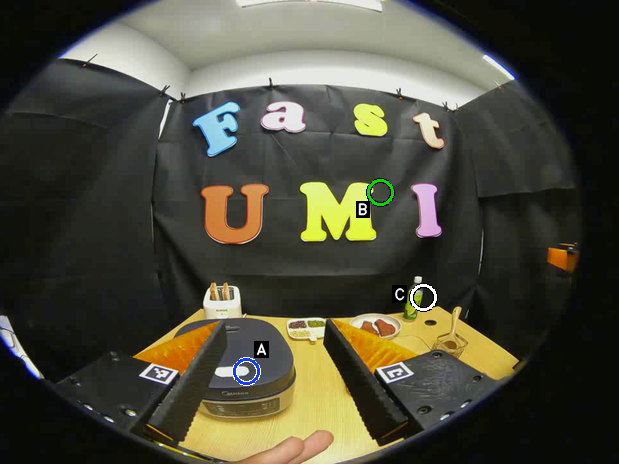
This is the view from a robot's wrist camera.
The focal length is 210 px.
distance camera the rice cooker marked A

213 millimetres.

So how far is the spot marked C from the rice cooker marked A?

1038 millimetres.

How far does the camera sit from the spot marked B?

955 millimetres.

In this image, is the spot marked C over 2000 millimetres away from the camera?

No.

